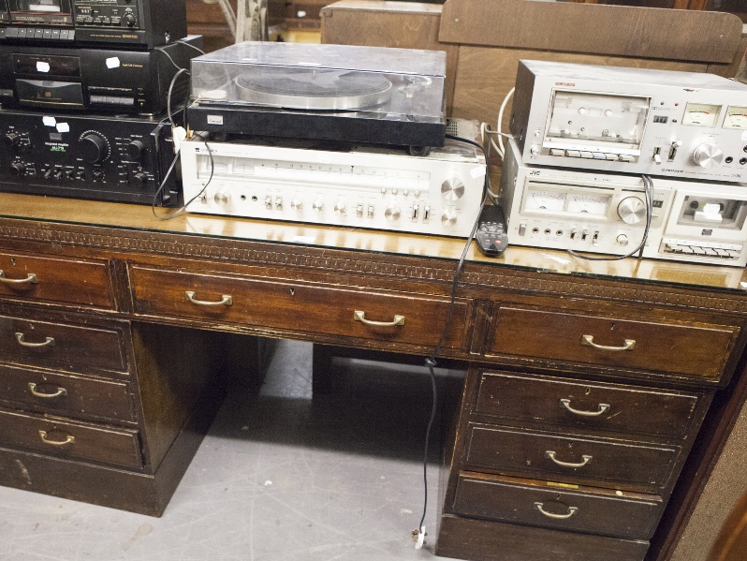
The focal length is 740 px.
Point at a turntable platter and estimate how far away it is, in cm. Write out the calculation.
Position in the image: (314, 89)
Endpoints: (236, 85), (389, 91)
Size in the image = √((389 - 236)² + (91 - 85)²) = 153 px
True size ≈ 28.4 cm
Distance = focal length × true size / size in the image = 740 × 28.4 / 153 = 137.4 cm
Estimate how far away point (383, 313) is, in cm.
135.7
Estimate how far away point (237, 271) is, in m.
1.367
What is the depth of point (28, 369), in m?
1.578
